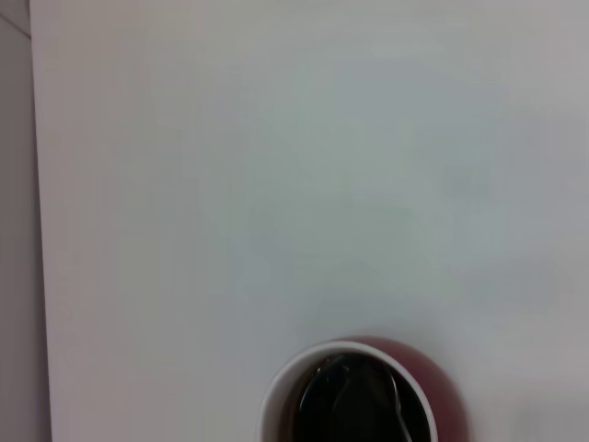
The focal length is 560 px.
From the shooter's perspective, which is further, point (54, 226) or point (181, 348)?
point (54, 226)

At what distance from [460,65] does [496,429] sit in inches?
8.40

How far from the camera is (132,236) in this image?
413mm

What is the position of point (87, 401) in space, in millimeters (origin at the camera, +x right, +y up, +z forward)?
(-139, -123, 393)

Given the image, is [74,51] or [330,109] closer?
[330,109]

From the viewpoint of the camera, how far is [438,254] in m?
0.327

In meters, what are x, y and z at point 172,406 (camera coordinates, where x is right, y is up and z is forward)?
(-0.075, -0.119, 0.367)

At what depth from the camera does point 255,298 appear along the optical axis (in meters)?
0.364

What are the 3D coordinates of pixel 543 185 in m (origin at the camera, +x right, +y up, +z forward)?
(0.143, 0.021, 0.317)

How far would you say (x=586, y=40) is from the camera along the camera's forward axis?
12.94 inches

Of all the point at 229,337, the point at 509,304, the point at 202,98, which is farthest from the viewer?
the point at 202,98

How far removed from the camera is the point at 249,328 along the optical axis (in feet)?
1.181

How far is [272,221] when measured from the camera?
37.3cm

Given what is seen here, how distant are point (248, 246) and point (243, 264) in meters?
0.013

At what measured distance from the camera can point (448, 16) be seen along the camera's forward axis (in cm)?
36.3

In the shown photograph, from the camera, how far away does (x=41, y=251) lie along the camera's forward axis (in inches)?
18.16

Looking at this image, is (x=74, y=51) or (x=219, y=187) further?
(x=74, y=51)

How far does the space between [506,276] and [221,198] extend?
192mm

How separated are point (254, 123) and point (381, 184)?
10.5 cm

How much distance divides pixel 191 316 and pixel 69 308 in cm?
10.7

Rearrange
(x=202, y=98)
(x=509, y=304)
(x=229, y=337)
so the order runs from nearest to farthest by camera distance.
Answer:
(x=509, y=304)
(x=229, y=337)
(x=202, y=98)

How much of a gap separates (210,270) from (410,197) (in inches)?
5.59

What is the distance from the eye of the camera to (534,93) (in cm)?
33.2
